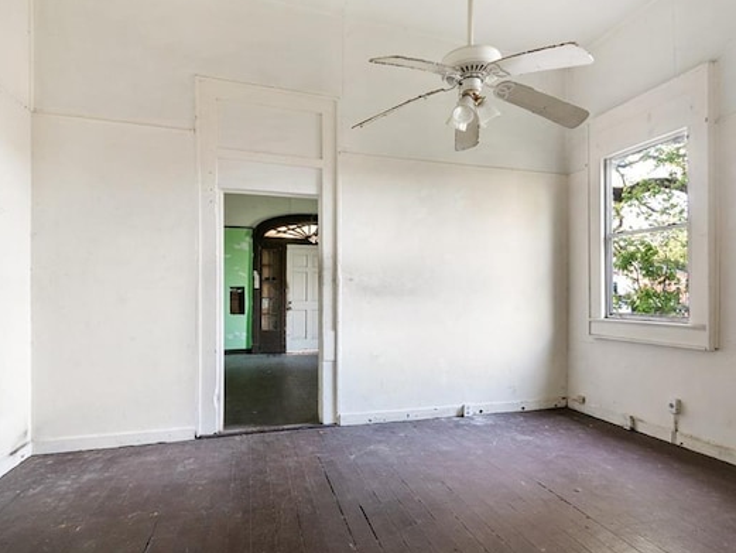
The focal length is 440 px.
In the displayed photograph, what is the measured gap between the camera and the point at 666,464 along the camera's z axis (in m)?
2.87

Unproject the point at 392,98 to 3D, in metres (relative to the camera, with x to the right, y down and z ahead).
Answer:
(0.23, -1.63, 4.06)

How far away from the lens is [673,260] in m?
3.35

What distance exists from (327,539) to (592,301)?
323 centimetres

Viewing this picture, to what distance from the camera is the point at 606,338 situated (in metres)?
3.92

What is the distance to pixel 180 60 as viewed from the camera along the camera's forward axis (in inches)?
143

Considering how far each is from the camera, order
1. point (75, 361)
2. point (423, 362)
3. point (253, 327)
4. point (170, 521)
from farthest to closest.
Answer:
point (253, 327) > point (423, 362) > point (75, 361) > point (170, 521)

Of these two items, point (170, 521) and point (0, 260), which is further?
point (0, 260)

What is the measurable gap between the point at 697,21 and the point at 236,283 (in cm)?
761

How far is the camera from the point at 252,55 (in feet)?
12.4

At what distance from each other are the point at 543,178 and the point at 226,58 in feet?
10.3

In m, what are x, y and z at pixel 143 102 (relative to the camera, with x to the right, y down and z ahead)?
(-1.72, -1.34, 3.56)

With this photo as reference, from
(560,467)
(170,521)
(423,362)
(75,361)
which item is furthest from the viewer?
(423,362)

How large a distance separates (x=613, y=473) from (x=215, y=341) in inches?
121

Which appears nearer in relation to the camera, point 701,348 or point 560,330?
point 701,348

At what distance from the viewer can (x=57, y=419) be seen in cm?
336

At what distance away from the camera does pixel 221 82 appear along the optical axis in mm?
3708

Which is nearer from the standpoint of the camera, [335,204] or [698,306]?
[698,306]

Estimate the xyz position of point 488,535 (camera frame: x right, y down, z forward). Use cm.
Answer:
(58, 125, 208)

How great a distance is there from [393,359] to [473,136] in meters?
2.14

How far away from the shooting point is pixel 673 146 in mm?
3366

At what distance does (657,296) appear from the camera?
3513 mm

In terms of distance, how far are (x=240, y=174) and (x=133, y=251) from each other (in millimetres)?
1014
